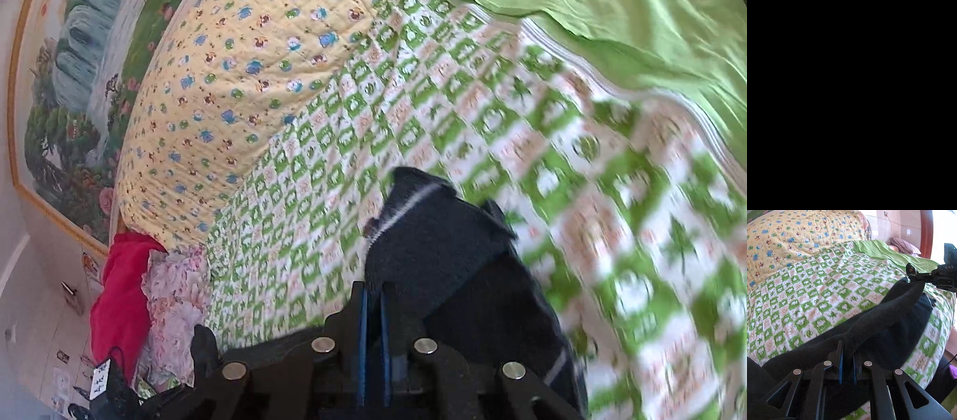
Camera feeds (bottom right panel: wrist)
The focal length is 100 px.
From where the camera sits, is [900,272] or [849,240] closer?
[900,272]

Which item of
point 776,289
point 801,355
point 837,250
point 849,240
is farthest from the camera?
point 849,240

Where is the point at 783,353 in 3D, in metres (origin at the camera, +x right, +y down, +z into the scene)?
(-0.166, 0.091, 0.186)

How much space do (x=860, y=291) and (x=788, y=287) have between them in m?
0.301

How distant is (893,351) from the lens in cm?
17.1

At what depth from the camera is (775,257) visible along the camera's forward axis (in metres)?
0.318

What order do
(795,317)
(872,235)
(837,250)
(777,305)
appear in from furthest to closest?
(872,235) → (837,250) → (777,305) → (795,317)

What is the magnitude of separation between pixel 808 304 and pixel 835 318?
0.113 metres

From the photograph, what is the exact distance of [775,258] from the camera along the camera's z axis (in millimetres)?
322

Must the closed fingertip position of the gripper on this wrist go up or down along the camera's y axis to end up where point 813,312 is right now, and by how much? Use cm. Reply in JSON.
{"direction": "up", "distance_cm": 4.7}

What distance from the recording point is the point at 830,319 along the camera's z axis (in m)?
0.250

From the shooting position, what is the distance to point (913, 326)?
7.67 inches

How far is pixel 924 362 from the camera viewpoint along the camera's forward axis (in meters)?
0.146

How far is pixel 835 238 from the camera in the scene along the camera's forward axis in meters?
0.506

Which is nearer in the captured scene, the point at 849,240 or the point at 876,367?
the point at 876,367

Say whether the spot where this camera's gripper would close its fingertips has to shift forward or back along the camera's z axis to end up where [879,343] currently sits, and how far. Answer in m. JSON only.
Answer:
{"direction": "forward", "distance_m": 0.053}

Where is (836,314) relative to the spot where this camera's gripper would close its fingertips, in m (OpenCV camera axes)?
(-0.036, -0.040, 0.131)

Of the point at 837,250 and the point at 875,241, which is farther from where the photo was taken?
the point at 875,241

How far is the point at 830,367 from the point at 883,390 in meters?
0.045

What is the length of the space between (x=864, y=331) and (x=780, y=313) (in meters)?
0.294

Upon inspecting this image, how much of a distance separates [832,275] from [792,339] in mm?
304

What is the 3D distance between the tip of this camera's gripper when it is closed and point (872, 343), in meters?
0.072

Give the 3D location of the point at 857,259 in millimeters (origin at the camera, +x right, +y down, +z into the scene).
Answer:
(30, -305, 479)

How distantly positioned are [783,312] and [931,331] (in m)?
0.433

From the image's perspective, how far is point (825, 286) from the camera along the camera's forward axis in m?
0.354

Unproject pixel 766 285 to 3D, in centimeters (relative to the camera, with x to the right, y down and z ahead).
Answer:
(-39.1, -14.5, 31.7)

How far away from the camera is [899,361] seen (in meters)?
0.159
